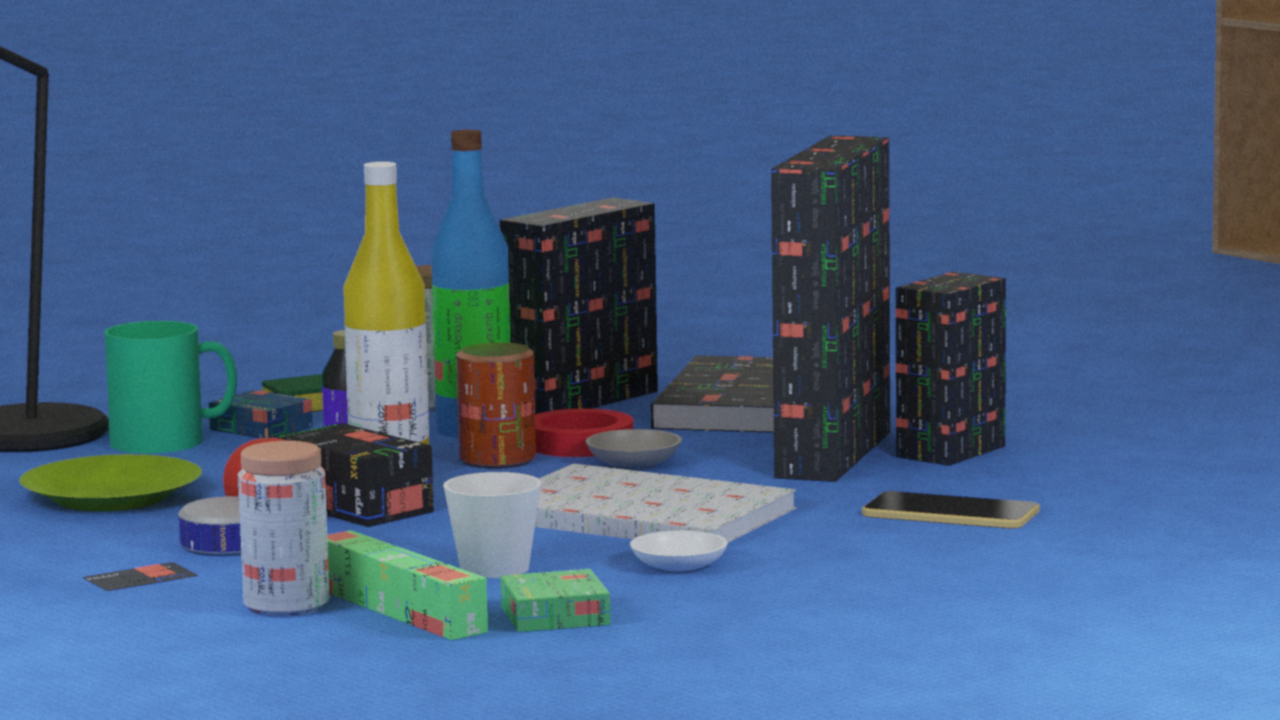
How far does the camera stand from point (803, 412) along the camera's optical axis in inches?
138.47

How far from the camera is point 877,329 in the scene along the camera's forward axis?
143.42 inches

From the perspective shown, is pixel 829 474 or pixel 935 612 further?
pixel 829 474

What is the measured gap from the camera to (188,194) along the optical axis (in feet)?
17.04

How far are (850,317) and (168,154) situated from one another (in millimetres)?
2212

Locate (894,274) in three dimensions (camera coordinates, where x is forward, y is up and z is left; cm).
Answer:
(452.8, 10.3, -30.7)

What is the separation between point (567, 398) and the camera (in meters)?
3.81

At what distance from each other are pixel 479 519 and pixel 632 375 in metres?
0.71

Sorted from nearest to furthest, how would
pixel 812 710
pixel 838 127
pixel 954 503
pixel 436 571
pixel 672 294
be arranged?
pixel 812 710
pixel 436 571
pixel 954 503
pixel 672 294
pixel 838 127

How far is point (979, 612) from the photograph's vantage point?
121.35 inches

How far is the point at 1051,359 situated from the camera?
403.8 centimetres

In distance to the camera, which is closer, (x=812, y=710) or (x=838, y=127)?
(x=812, y=710)

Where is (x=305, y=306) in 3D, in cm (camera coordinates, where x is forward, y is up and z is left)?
(439.7, 6.3, 39.2)

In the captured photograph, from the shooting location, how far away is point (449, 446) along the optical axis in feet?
12.11

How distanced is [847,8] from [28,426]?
366.2cm

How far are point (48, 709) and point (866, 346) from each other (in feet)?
3.40

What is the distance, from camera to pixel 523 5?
731.3 cm
